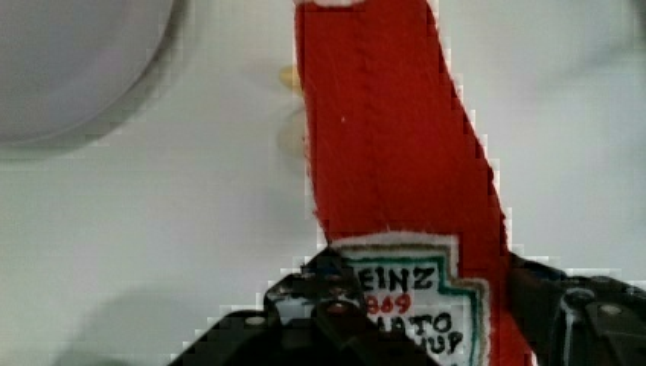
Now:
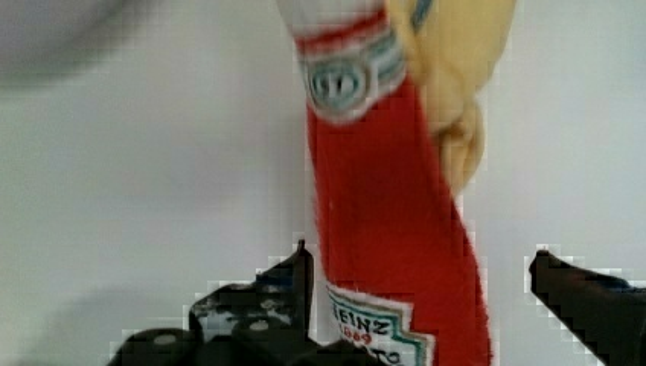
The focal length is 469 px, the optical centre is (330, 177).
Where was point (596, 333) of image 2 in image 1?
on the gripper
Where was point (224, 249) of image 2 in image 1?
[306, 204]
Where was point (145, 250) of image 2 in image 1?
[252, 210]
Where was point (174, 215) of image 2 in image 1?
[270, 185]
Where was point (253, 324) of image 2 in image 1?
on the gripper
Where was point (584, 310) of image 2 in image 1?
on the gripper
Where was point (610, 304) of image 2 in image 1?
on the gripper
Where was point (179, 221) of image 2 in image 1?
[273, 189]
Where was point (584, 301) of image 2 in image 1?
on the gripper
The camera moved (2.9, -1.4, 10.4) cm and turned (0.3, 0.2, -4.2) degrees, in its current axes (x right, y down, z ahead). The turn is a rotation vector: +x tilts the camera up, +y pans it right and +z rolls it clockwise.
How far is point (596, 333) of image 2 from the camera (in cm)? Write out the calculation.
Same point in image 1: it moves with the camera, so can't triangulate
Estimated depth: about 13.2 cm
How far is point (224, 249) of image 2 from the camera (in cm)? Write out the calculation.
Same point in image 1: (306, 204)
Lens distortion: small
Corrected for the turn = (306, 204) rotated by (-0.3, -0.2, 4.2) degrees = (302, 205)
Parallax in x = 302 - 224 = 78 px
Pixels from centre = 302 - 330 = -28 px
Depth = (focal length * move right - pixels from centre * move ahead) / parallax = (469 * 2.9 - (-28) * 10.4) / 78 = (1360.1 - (-291.2)) / 78 = 1651.3 / 78 = 21.2 cm
